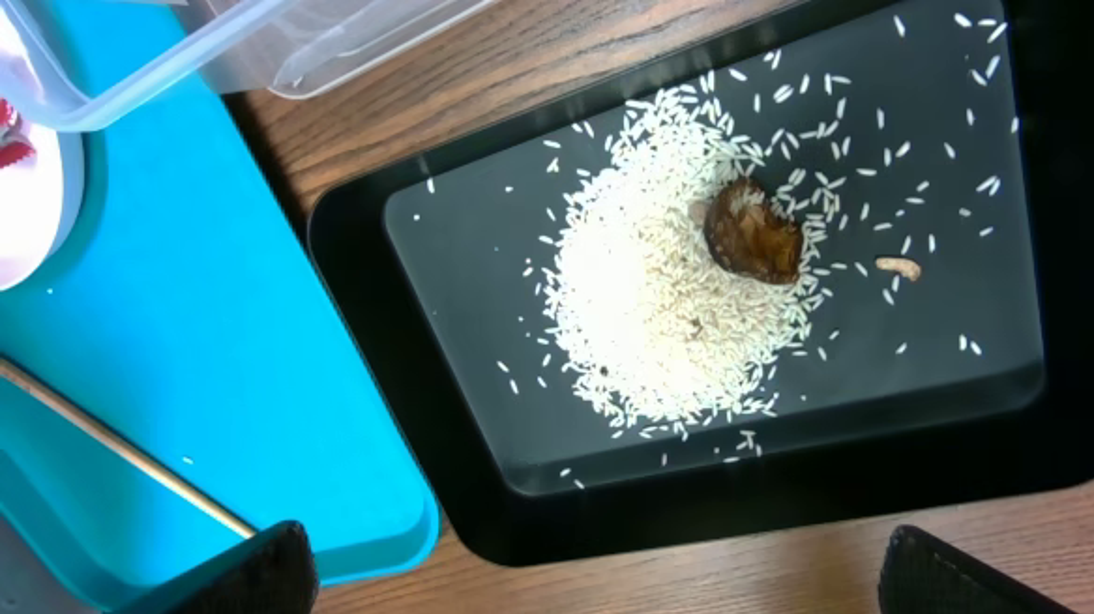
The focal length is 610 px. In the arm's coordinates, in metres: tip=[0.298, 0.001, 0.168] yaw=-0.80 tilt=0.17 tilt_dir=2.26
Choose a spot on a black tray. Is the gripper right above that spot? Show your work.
Black tray: at (1068, 223)
Spot straight below the gripper: (667, 254)
Gap right in the picture ≈ 0.138 m
Gap up in the picture ≈ 0.023 m
Picture right, in the arm's axes = (cos(yaw), sin(yaw)) = (cos(-0.80), sin(-0.80)) = (0.697, -0.717)
Picture up, in the arm's axes = (-sin(yaw), cos(yaw)) = (0.717, 0.697)
Move = gap right · picture right + gap up · picture up = 0.138 · (0.697, -0.717) + 0.023 · (0.717, 0.697) = (0.113, -0.083) m
Goal = tip + move = (0.298, 0.001) + (0.113, -0.083) = (0.411, -0.082) m
Length of the move = √(0.113² + (-0.083)²) = 0.140 m
Lined up (within 0.02 m)? 0.140 ≥ 0.02, so no
